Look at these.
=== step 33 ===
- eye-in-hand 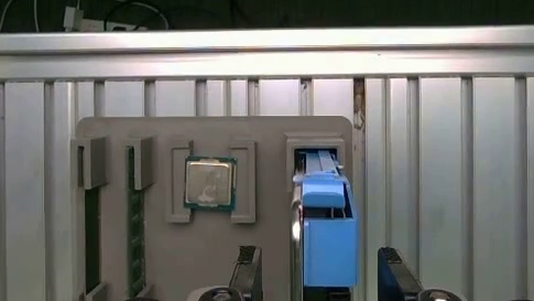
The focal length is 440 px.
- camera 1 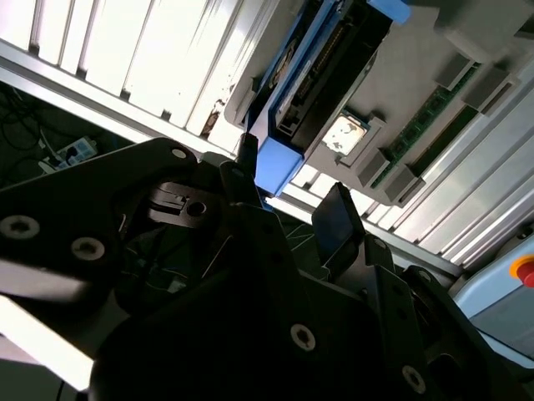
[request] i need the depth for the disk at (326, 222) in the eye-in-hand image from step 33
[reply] ~16.8 cm
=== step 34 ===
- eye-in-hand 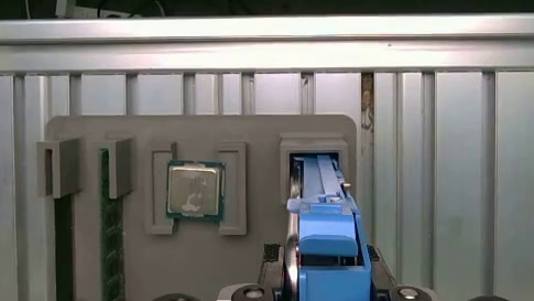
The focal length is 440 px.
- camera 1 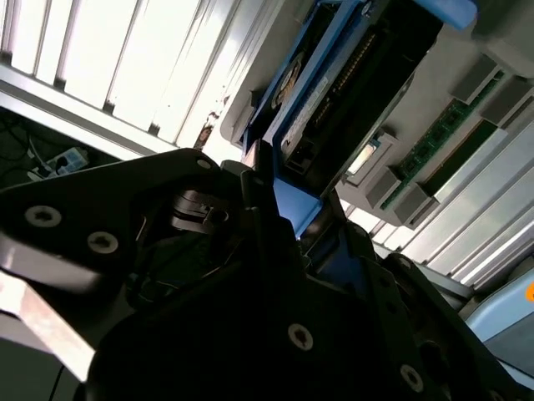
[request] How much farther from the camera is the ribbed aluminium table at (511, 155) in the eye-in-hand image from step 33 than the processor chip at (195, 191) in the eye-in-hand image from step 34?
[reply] 5.0 cm
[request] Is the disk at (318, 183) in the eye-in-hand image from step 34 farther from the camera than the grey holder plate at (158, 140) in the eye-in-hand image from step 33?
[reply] no
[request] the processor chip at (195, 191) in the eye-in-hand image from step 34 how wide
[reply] ~3.6 cm
